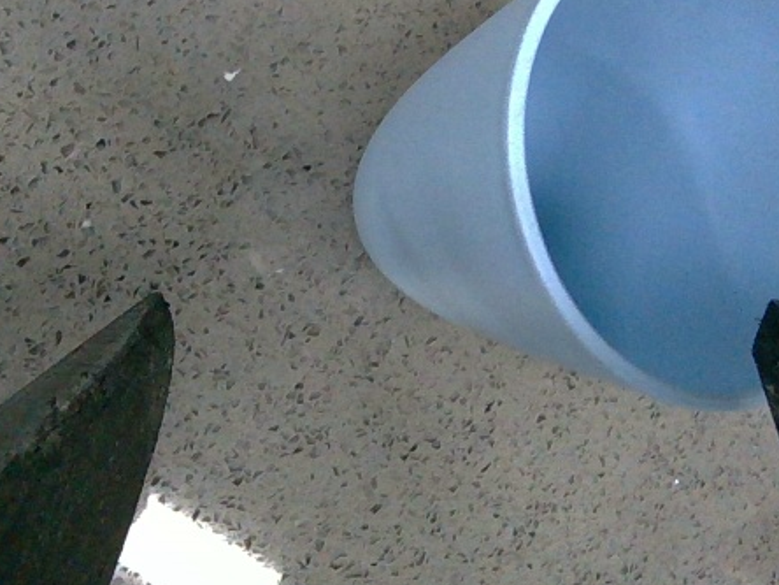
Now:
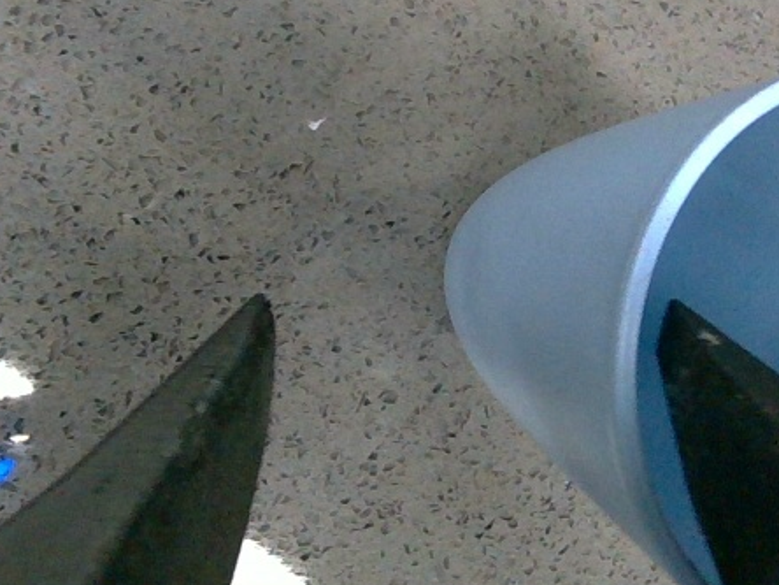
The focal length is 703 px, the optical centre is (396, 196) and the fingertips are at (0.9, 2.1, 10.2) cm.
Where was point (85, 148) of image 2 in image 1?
[5, 101]
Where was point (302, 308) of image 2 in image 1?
[225, 248]
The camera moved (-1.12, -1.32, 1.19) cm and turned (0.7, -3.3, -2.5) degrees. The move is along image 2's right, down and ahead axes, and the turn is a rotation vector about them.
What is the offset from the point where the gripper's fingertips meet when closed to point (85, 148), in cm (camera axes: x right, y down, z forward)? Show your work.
Same point in image 1: (5, 101)
Lens distortion: small
Corrected for the turn = (5, 101) rotated by (-0.7, 3.3, 2.5) degrees = (61, 97)
Parallax in y = 97 - 148 = -51 px
Pixels from centre = 97 - 196 = -99 px
Depth = (focal length * move down - pixels from centre * move ahead) / parallax = (703 * (-1.32) - (-99) * 1.19) / (-51) = (-927.96 - (-117.81)) / (-51) = -810.15 / (-51) = 15.9 cm
Right of the camera = (x - centre x) * depth / focal length = (85 - 396) * 15.9 / 703 = -7.0 cm
Down from the camera = (y - centre y) * depth / focal length = (148 - 196) * 15.9 / 703 = -1.1 cm
From the fingertips = (right, down, depth) - fingertips = (-7.0, -1.1, 15.9) - (0.9, 2.1, 10.2) = (-7.9, -3.2, 5.7) cm
Between the fingers? no
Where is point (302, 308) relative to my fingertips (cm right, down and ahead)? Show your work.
Same point in image 1: (225, 248)
Lens distortion: small
Corrected for the turn = (225, 248) rotated by (-0.7, 3.3, 2.5) degrees = (265, 249)
Parallax in y = 249 - 308 = -59 px
Pixels from centre = 249 - 196 = 53 px
Depth = (focal length * move down - pixels from centre * move ahead) / parallax = (703 * (-1.32) - 53 * 1.19) / (-59) = (-927.96 - 63.07) / (-59) = -991.03 / (-59) = 16.8 cm
Right of the camera = (x - centre x) * depth / focal length = (302 - 396) * 16.8 / 703 = -2.2 cm
Down from the camera = (y - centre y) * depth / focal length = (308 - 196) * 16.8 / 703 = 2.7 cm
From the fingertips = (right, down, depth) - fingertips = (-2.2, 2.7, 16.8) - (0.9, 2.1, 10.2) = (-3.1, 0.6, 6.6) cm
Between the fingers? no
